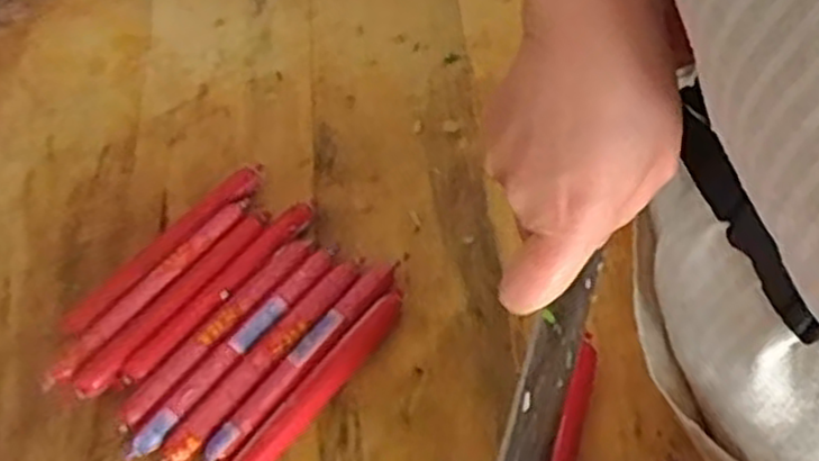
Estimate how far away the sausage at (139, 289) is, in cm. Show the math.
Edge pixels: (48, 378), (246, 200)
Physical size: about 15.5 cm
Size in pixels = sqrt((246 - 48)^2 + (378 - 200)^2) = 266 px
Focal length: about 820 px
Distance from the camera = focal length * physical size / size in pixels = 820 * 15.5 / 266 = 47.8 cm
